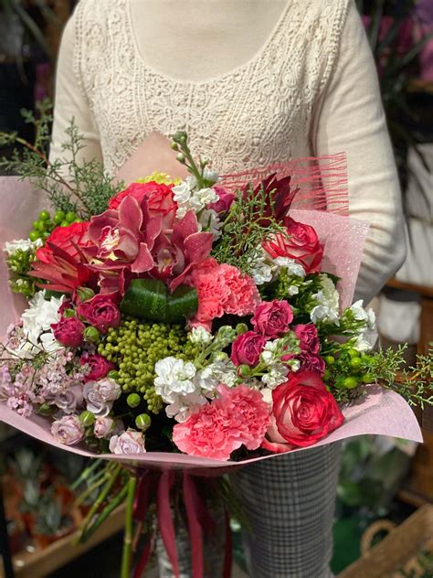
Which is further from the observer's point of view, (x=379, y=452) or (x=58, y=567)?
(x=379, y=452)

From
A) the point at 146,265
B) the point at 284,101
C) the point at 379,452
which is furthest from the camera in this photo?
the point at 379,452

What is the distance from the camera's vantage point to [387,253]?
896 millimetres

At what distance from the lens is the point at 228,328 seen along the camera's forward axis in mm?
652

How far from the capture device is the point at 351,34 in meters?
0.89

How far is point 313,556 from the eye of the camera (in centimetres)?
104

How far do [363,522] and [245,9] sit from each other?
1519 mm

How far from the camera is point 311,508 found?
3.27 ft

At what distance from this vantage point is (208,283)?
2.22 ft

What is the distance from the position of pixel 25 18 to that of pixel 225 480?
1.44 meters

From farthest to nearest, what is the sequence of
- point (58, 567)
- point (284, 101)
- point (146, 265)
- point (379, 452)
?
point (379, 452)
point (58, 567)
point (284, 101)
point (146, 265)

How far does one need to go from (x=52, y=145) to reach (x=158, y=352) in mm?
556

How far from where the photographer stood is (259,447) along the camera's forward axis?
0.69 meters

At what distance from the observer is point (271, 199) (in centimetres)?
71

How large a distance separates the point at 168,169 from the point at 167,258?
23 cm

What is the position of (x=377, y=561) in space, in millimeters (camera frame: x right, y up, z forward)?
(408, -687, 1553)

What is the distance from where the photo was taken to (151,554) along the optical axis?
3.96 ft

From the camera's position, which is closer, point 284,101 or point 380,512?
point 284,101

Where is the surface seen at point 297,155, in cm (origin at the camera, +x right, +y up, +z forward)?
(12, 20, 94)

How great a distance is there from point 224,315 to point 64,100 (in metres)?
0.56

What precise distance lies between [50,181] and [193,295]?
14.2 inches

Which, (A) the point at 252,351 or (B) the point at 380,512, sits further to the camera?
(B) the point at 380,512

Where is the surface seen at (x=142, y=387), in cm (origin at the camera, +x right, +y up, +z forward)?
(-8, -11, 67)
